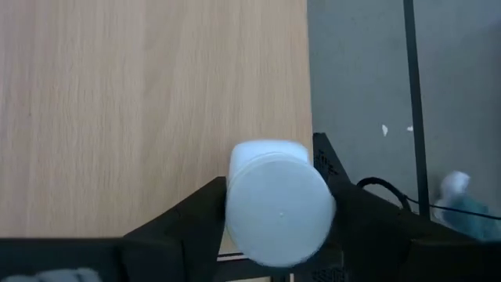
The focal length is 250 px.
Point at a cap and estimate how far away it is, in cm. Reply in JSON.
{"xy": [236, 188], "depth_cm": 8.6}
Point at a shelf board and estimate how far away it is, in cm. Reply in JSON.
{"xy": [118, 94], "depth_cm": 16.4}
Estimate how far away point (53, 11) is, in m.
0.159
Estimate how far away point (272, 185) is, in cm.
8.6
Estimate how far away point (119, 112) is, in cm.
16.4
